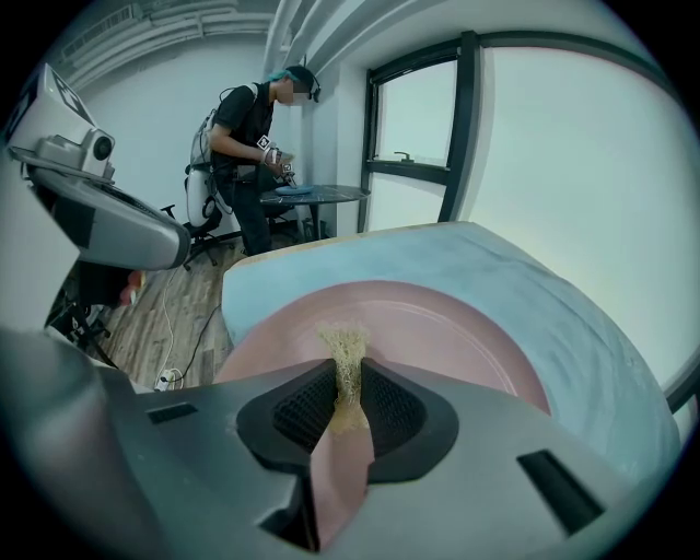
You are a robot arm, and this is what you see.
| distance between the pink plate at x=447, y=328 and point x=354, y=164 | 159.3 cm. |
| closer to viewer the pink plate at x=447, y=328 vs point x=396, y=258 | The pink plate at x=447, y=328. |
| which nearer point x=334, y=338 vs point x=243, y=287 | Point x=334, y=338. |
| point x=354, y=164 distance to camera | 132.4 cm. |
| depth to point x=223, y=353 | 81.1 cm. |
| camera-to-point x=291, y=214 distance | 212.2 cm. |
